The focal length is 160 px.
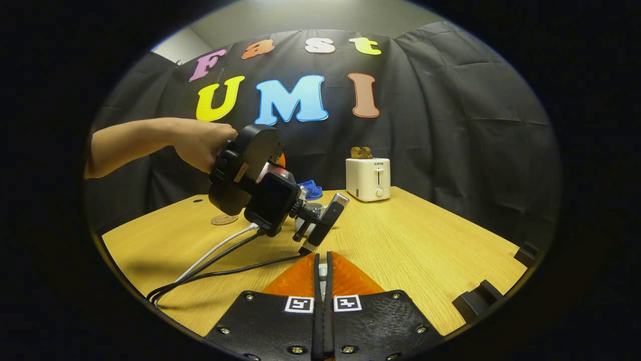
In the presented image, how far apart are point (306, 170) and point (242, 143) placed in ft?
1.968

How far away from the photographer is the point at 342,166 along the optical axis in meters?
0.752

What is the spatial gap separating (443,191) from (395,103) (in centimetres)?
58.1

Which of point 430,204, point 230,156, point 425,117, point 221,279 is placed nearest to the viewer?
point 230,156

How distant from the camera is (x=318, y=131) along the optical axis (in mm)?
710

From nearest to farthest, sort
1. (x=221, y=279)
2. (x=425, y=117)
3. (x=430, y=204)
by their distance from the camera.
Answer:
(x=221, y=279) → (x=430, y=204) → (x=425, y=117)

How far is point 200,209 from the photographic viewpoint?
528mm

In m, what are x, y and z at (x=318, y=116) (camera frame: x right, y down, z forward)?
(-0.013, -0.364, 0.694)

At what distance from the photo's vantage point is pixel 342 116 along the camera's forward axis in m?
0.704

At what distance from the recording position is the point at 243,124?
2.201 feet

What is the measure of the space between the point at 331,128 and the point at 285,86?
1.147ft

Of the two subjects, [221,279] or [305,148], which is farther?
[305,148]

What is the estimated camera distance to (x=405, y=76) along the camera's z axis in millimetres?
617

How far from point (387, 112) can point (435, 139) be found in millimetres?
297

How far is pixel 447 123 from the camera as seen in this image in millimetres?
523

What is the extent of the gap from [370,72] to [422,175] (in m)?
0.701

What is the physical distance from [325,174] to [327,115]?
32.2 centimetres

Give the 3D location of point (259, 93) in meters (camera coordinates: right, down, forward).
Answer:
(-0.312, -0.524, 0.646)

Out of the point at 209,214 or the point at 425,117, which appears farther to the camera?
the point at 425,117

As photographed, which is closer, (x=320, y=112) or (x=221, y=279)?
(x=221, y=279)

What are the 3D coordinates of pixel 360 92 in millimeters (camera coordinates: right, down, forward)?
(206, -540, 683)

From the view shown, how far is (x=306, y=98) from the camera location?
671mm

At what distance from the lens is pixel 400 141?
2.381ft
